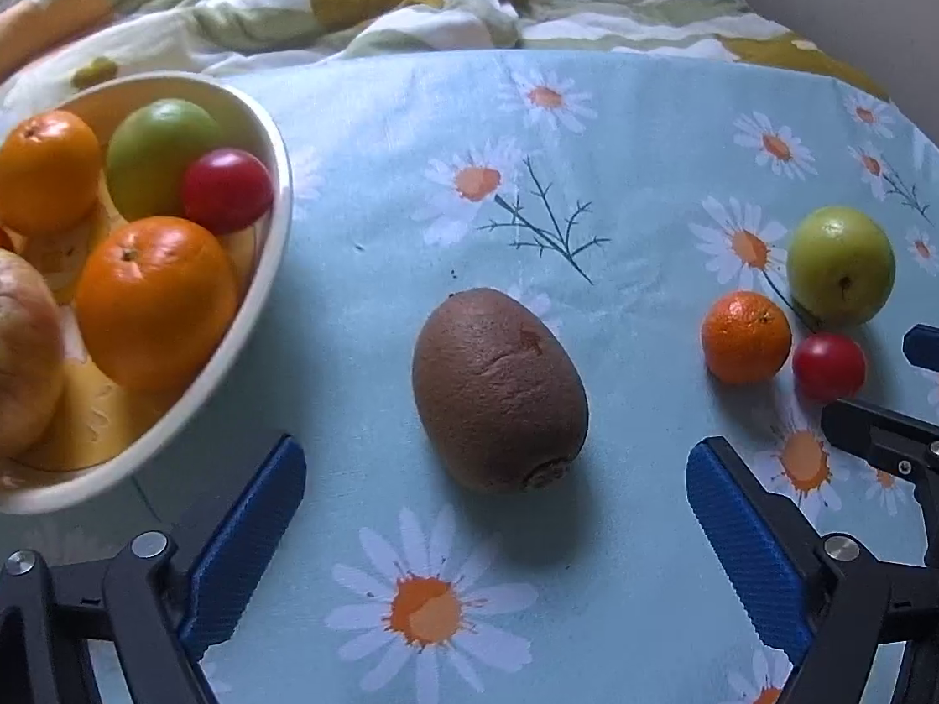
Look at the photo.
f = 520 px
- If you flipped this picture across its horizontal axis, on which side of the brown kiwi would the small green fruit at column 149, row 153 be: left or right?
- left
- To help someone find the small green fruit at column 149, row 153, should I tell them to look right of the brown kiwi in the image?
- no
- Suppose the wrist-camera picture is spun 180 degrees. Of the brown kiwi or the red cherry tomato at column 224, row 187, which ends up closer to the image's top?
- the brown kiwi
